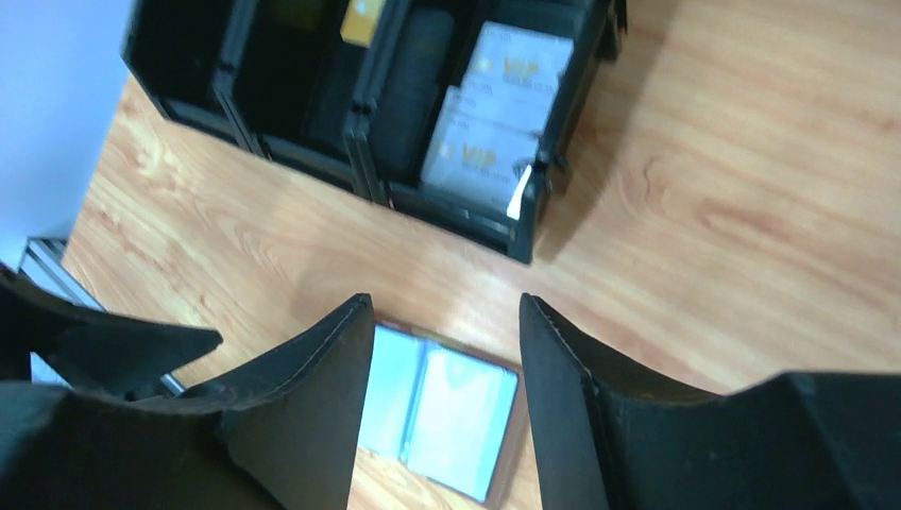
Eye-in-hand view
In this frame, does nudging the gripper right put more distance between it and the pale silvery credit card at (521, 57)? Return a boolean. false
In the photo, is the gold card at (361, 20) further right or further left than the pale silvery credit card at (521, 57)? left
Advancing 15 cm: do the gripper fingertips pass the pale silvery credit card at (521, 57)? Return a boolean. false
